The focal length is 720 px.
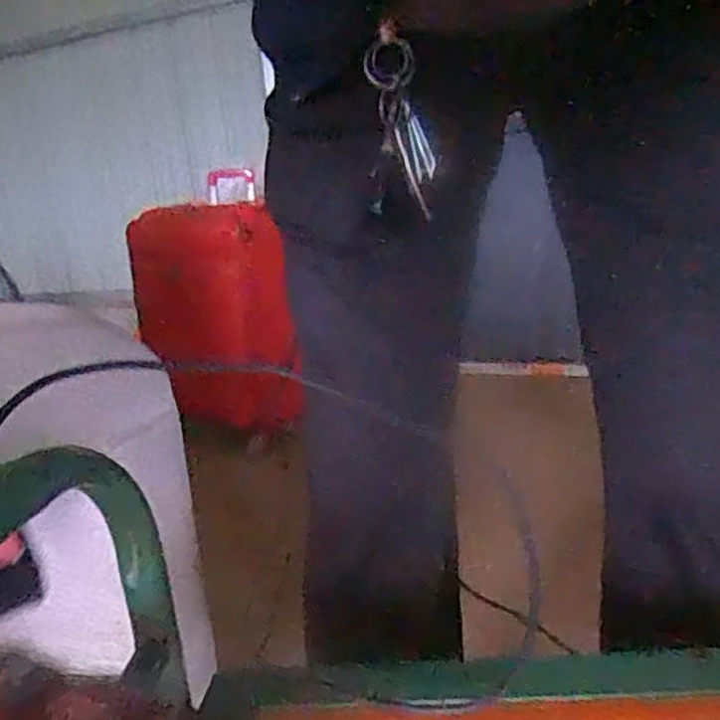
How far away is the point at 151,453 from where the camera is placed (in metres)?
0.678

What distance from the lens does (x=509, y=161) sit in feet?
1.919

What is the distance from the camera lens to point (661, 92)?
535mm

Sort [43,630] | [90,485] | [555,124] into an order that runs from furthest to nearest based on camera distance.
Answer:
1. [555,124]
2. [90,485]
3. [43,630]

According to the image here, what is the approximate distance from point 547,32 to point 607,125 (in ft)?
0.278

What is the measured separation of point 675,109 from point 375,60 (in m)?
0.231

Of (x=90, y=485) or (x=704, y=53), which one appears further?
(x=704, y=53)

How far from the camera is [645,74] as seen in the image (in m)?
0.538

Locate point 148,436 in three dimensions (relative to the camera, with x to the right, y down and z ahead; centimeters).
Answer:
(-20.0, 7.2, 67.7)

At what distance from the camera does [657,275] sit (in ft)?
1.817

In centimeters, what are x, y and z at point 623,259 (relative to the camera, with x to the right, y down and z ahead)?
(20.8, -8.0, 56.7)

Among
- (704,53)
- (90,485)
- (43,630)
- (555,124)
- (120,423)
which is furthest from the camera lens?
(120,423)

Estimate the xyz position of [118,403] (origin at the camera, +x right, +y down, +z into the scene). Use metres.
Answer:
(-0.219, 0.039, 0.651)

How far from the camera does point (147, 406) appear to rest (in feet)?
2.235

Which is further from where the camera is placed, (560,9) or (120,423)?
(120,423)

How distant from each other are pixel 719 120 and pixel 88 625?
0.515 m

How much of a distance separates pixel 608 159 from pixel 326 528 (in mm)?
362

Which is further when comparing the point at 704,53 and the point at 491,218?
the point at 491,218

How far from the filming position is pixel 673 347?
1.793 ft

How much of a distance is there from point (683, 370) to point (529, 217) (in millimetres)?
172

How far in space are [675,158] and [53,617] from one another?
508mm

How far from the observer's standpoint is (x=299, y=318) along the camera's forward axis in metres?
0.560

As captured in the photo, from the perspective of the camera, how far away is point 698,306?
0.536m
